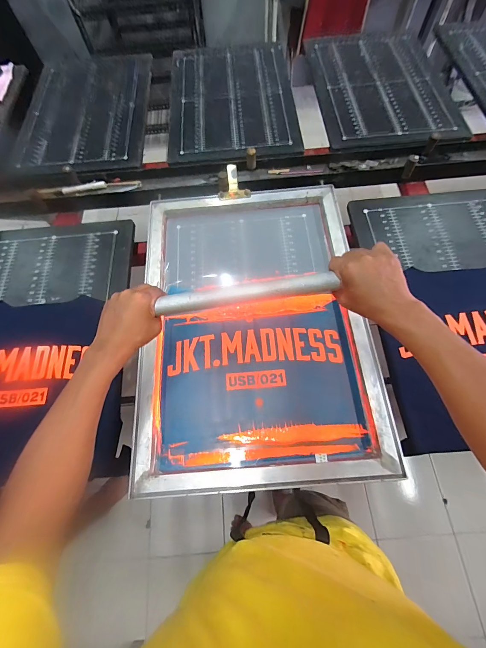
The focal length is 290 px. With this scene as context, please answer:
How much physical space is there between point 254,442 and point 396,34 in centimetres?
136.5

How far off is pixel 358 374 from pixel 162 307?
391mm

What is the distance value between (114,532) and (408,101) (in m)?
1.803

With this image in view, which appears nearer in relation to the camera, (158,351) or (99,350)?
(99,350)

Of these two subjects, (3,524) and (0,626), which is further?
(3,524)

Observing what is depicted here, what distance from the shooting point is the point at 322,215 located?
711 mm

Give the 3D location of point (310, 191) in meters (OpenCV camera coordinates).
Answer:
(0.169, -0.330, 0.722)

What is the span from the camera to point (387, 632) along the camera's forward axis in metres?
0.225

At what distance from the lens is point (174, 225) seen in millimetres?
733

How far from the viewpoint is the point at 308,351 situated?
592 mm

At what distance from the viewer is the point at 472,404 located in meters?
0.305

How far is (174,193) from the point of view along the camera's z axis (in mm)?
773

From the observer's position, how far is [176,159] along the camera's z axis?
83.0cm

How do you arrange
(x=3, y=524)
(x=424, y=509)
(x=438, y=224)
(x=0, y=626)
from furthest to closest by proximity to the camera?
(x=424, y=509) > (x=438, y=224) > (x=3, y=524) > (x=0, y=626)

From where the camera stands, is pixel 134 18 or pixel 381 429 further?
pixel 134 18

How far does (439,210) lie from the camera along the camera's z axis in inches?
27.84

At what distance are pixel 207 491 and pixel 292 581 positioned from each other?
0.219 metres

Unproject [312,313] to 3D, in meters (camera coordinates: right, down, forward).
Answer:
(0.150, -0.022, 0.624)

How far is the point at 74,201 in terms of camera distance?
784mm

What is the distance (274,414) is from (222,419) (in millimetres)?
100

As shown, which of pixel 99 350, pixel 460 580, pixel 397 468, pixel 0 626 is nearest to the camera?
pixel 0 626

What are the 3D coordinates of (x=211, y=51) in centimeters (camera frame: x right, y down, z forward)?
(-11.0, -95.3, 100.9)

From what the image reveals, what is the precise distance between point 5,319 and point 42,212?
1.037 feet
